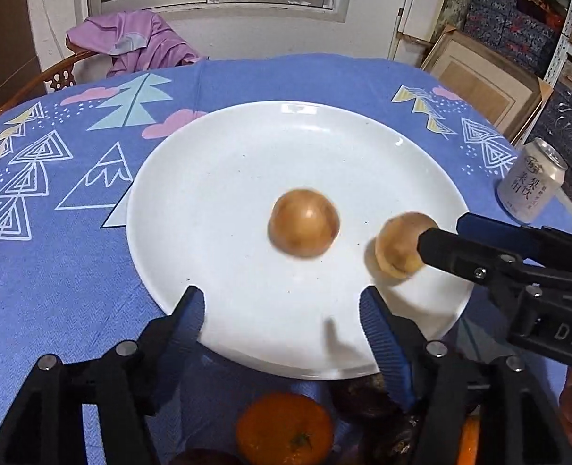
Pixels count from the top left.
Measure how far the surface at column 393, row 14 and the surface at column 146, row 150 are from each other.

1401 mm

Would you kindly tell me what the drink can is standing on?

The cloth-covered table

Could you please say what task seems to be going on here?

Round, fruit-like items seem to be being moved onto or off a plate with grippers.

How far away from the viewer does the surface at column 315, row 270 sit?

191 mm

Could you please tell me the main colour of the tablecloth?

Blue

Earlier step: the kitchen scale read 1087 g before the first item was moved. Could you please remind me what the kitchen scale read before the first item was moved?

The kitchen scale read 1087 g.

